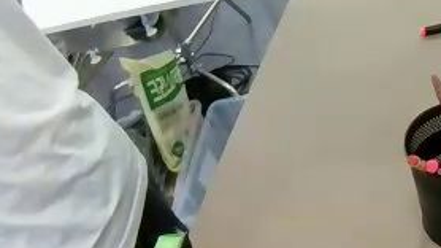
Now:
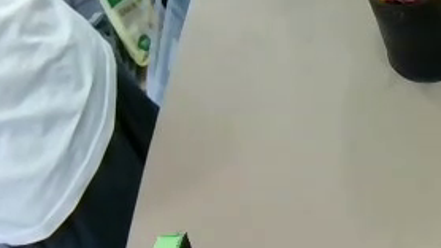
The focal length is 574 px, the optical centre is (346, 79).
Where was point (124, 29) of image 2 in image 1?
[160, 133]
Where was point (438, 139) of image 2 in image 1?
out of view
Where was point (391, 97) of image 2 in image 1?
out of view
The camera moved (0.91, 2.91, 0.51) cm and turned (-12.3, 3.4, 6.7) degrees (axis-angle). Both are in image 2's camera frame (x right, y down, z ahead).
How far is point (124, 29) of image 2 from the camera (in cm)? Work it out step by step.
In image 1: (160, 133)
Lens distortion: too large to triangulate
Depth by eye ~ 181.3 cm
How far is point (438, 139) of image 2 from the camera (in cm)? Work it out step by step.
In image 1: out of view, so can't triangulate
Depth by eye ~ 45.6 cm
